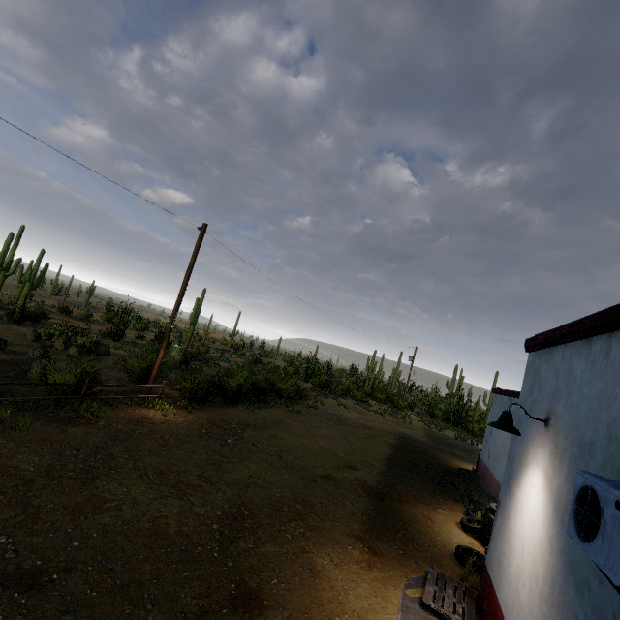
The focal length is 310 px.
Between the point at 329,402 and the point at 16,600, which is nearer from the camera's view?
the point at 16,600

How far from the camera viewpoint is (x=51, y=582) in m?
3.88

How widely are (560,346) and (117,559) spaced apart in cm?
733

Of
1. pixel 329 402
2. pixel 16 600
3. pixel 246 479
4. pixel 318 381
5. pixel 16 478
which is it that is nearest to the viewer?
pixel 16 600

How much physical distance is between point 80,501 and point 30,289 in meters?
30.1

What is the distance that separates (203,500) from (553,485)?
6116 millimetres

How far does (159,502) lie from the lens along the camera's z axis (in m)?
6.00

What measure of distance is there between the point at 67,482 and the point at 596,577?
25.9 ft

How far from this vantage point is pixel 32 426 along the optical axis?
7.97 meters

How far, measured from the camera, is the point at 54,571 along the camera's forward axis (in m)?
4.04

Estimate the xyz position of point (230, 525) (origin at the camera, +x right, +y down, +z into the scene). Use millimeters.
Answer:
(-1525, 4112, 5914)

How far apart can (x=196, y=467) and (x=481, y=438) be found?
34.5 m

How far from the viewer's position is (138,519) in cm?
540

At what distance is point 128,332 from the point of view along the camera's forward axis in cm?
4806

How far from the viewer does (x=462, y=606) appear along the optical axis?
17.7ft

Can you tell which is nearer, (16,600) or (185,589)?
(16,600)

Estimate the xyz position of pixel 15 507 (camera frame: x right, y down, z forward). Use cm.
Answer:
(-471, 314, 495)

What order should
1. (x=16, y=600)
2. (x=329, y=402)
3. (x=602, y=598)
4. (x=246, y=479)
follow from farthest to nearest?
(x=329, y=402)
(x=246, y=479)
(x=16, y=600)
(x=602, y=598)

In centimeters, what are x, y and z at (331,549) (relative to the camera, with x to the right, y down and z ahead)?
(43, 472, 611)

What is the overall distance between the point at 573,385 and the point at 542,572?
2.29 metres

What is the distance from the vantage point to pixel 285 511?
6.95m

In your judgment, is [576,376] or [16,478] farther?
[16,478]

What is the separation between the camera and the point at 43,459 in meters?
6.48
